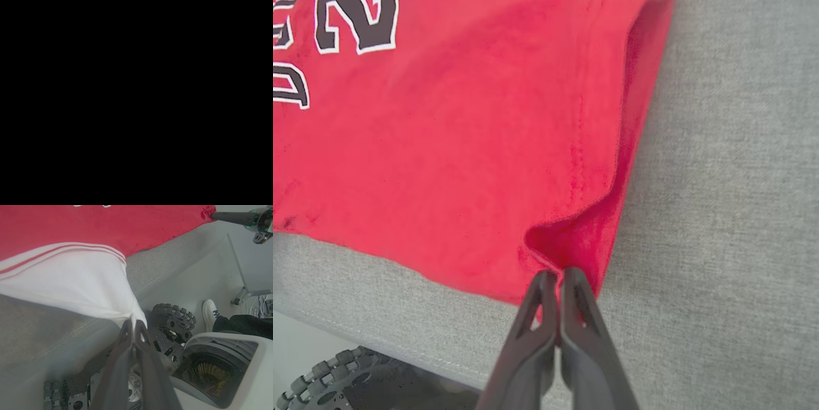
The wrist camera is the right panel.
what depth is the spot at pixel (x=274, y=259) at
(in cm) 24.0cm
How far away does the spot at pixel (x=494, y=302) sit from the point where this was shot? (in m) 0.163m
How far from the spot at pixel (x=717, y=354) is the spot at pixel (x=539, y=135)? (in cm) 10.1cm
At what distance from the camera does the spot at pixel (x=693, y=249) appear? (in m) 0.131m
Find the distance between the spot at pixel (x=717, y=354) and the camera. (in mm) 123mm
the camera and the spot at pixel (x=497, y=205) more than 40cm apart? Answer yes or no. No
